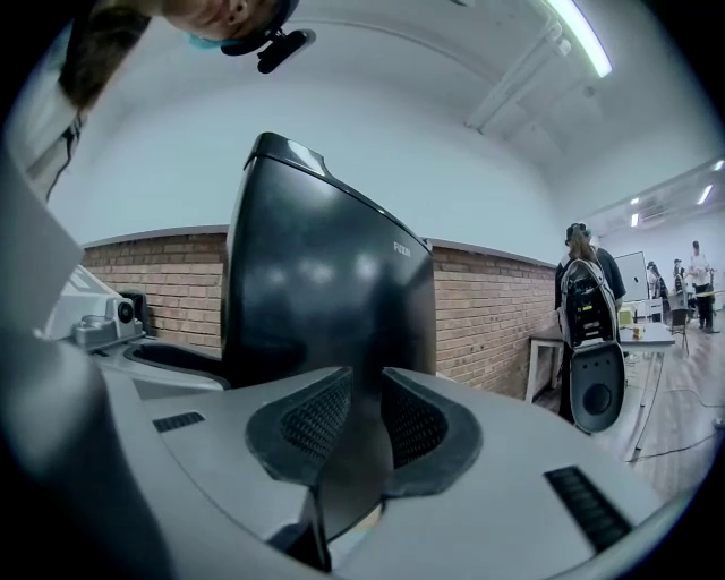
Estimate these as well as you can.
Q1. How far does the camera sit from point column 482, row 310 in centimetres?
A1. 102.9 cm

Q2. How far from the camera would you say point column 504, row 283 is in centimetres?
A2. 112.8 cm

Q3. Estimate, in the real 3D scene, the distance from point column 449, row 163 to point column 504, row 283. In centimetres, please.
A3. 99.9 cm

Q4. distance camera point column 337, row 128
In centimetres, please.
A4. 82.6 cm

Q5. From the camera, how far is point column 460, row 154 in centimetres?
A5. 105.7 cm

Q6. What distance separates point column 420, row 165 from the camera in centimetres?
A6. 92.7 cm

